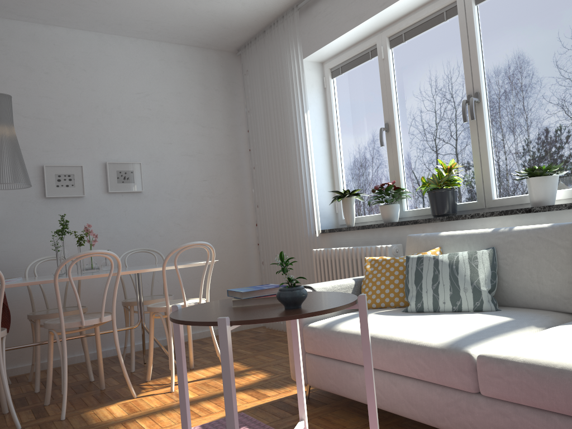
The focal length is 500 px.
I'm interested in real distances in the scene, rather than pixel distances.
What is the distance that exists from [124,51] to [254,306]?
12.5ft

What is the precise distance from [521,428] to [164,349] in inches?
95.4

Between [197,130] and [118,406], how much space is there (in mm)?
2883

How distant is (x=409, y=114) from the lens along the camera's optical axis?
12.2 feet

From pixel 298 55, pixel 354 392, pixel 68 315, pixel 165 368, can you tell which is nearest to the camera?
pixel 354 392

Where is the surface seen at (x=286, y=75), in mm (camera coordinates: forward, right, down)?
(4429, 2, -1319)

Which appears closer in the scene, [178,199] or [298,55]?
[298,55]

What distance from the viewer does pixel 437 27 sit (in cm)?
346

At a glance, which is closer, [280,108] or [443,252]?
[443,252]

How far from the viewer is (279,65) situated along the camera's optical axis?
4519 mm

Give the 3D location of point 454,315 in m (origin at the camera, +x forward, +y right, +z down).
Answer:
(2.26, 0.77, 0.42)

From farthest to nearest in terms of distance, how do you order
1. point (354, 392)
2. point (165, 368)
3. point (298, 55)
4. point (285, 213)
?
1. point (285, 213)
2. point (298, 55)
3. point (165, 368)
4. point (354, 392)

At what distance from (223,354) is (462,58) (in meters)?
2.75

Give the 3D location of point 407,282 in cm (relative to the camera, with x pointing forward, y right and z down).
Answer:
(254, 62, 30)

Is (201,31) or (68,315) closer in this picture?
(68,315)

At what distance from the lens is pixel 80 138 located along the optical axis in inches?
171

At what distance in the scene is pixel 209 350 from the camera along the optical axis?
4.21 m

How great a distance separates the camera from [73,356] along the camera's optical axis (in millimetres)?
4167

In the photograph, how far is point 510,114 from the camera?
304 centimetres

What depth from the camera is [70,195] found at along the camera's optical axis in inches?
166

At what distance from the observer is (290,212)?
14.8 feet

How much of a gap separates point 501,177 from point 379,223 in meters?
1.11

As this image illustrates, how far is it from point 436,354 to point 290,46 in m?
3.26
